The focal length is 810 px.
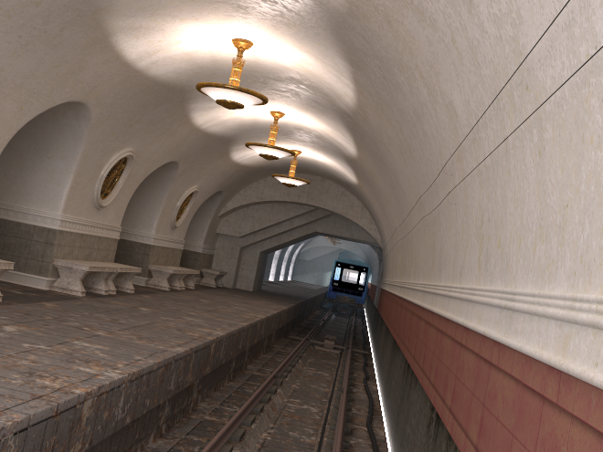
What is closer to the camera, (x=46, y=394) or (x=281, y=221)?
(x=46, y=394)

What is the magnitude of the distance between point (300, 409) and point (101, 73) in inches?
247

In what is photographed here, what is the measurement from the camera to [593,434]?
2.39 m

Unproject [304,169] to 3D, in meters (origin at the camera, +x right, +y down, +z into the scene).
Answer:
(0.09, -1.70, 24.19)

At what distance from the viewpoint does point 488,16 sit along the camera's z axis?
400 cm

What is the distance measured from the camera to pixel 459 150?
593 centimetres

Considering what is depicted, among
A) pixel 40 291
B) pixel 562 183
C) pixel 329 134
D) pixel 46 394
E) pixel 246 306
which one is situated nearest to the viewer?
pixel 562 183

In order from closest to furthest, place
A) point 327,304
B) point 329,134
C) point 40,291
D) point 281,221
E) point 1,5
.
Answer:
point 1,5, point 40,291, point 329,134, point 281,221, point 327,304

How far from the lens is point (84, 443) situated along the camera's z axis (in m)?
5.87

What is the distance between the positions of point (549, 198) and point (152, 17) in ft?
24.9

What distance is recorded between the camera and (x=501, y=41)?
12.8 ft

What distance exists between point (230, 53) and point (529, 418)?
9.29 metres

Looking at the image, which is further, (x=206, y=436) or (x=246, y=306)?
(x=246, y=306)

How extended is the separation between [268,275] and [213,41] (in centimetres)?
3374

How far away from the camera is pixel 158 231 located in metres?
19.2

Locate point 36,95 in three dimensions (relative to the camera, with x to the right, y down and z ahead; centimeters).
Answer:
(-340, -167, 1019)

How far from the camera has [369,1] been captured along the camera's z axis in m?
6.66

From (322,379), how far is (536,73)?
14.8 metres

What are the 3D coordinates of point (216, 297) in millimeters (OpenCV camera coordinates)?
(-2103, 1763, 20158)

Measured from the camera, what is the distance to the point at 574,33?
280 cm

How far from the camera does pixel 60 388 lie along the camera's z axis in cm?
560

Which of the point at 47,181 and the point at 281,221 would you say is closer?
the point at 47,181

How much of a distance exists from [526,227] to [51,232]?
1044 centimetres
